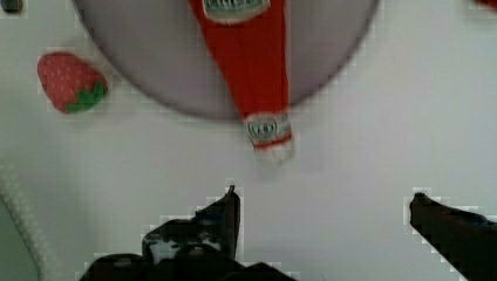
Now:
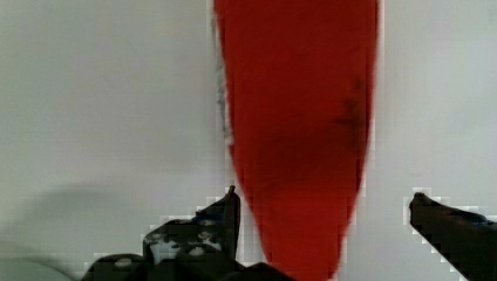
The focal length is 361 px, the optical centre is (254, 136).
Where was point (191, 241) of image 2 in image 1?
on the gripper
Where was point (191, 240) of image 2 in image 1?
on the gripper
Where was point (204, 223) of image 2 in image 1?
on the gripper
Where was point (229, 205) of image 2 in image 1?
on the gripper
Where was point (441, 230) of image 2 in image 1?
on the gripper
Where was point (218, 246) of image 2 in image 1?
on the gripper
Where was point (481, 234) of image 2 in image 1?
on the gripper
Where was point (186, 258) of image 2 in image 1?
on the gripper
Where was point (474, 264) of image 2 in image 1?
on the gripper
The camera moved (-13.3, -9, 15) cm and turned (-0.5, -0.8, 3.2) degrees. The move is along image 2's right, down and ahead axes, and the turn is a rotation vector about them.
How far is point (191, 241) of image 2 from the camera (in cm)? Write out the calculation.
In image 1: it moves with the camera, so can't triangulate
Depth ≈ 10.7 cm
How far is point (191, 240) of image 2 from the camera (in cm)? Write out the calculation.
In image 1: it moves with the camera, so can't triangulate
Depth ≈ 10.8 cm
